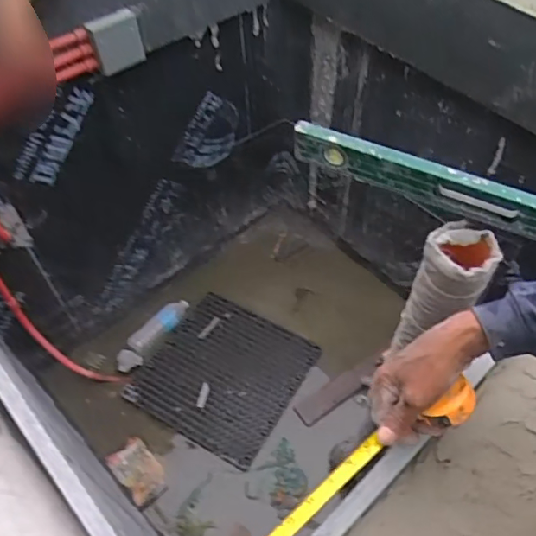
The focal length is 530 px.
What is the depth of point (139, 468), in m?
1.59
